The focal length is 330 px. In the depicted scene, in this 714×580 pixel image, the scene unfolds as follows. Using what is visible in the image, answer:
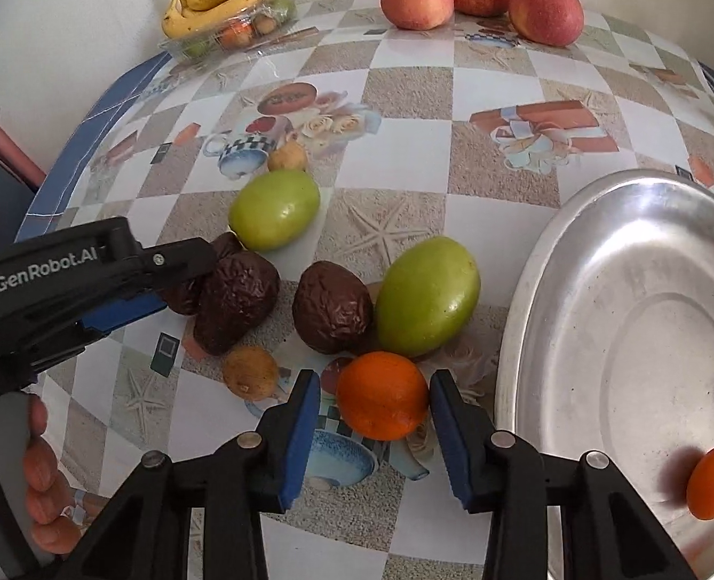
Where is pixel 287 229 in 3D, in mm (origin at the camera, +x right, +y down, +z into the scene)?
(-34, -30, 156)

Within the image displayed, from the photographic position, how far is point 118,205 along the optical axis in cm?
24.1

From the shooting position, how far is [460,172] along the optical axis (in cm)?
16.9

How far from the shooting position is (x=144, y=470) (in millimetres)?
60

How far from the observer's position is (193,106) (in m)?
0.265

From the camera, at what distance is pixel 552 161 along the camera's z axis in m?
0.158

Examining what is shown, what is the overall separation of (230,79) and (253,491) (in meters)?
0.350

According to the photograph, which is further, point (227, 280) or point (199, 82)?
point (199, 82)

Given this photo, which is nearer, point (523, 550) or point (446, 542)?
point (523, 550)

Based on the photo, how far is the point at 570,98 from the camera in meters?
0.167

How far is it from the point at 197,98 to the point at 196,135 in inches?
2.86

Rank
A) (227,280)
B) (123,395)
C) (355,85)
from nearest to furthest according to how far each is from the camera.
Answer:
(227,280)
(123,395)
(355,85)

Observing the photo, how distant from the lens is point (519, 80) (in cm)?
18.1

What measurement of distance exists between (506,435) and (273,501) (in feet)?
0.198

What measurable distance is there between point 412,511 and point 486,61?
0.297m

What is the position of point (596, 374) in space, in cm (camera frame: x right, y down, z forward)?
(10.9, 3.9, 11.7)

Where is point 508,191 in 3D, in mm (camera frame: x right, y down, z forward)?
(82, -54, 159)

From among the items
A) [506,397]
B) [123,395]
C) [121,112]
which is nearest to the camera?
[506,397]

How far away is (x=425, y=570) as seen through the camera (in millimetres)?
102

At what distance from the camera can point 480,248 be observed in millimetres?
152

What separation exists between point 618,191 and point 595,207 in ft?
0.063

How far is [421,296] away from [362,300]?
2.5cm

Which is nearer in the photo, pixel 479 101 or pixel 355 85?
pixel 479 101
